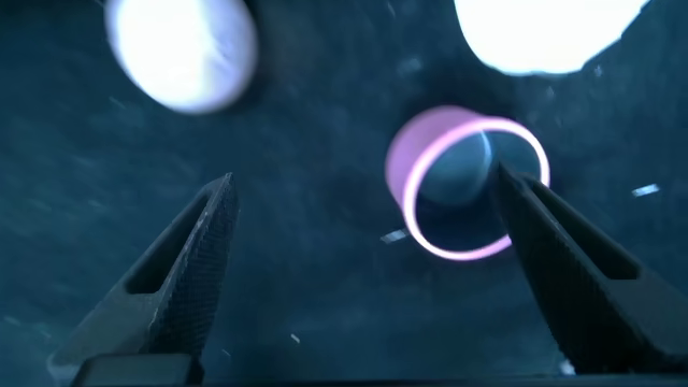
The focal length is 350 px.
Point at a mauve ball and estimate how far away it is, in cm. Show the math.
Location: (183, 41)
Edges: (115, 56), (256, 56)
Size in pixels = 256 − 115 = 141 px
Actual size ≈ 6.6 cm
Distance from the camera = focal length × actual size / size in pixels = 350 × 6.6 / 141 = 16.4 cm
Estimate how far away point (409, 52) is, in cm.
21.5
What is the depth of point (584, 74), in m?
0.24
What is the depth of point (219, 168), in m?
0.23
